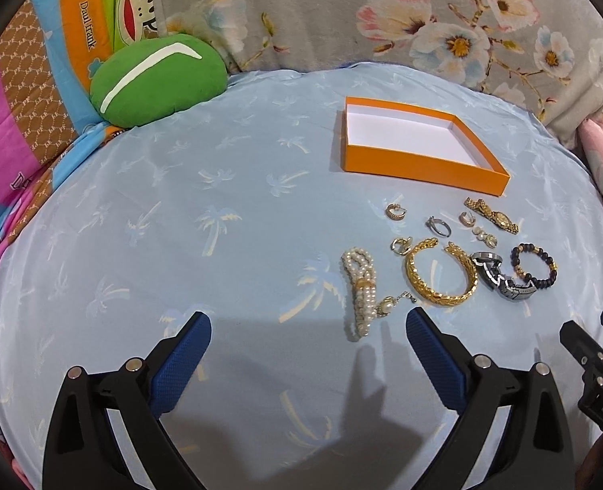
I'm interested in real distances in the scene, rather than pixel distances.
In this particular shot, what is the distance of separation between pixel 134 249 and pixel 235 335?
0.130m

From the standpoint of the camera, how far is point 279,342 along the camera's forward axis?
139mm

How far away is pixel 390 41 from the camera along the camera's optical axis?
418mm

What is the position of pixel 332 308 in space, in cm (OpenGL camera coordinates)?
(2.0, -4.0, -15.4)

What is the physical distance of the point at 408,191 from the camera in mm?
233

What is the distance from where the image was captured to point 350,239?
0.627 feet

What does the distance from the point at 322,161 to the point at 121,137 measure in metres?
0.434

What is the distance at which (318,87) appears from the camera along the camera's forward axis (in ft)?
1.458

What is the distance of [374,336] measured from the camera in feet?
0.457

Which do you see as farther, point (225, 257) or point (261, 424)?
point (225, 257)

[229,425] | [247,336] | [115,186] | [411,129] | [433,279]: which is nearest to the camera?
[229,425]

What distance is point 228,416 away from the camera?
10.8 centimetres

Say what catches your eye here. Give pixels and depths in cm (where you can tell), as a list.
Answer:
- colourful patterned blanket (30, 100)
- green cushion (158, 80): 39.2 cm
- gold watch (493, 216): 20.2 cm
- black bead bracelet (549, 278)
- floral fabric (387, 24)
- silver watch (503, 282): 14.7 cm

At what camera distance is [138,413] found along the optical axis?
0.044m

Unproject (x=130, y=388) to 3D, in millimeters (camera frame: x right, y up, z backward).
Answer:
(-53, -44, -53)

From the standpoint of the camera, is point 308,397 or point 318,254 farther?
point 318,254

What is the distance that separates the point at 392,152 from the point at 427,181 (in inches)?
2.23

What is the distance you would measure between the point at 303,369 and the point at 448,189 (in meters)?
0.237
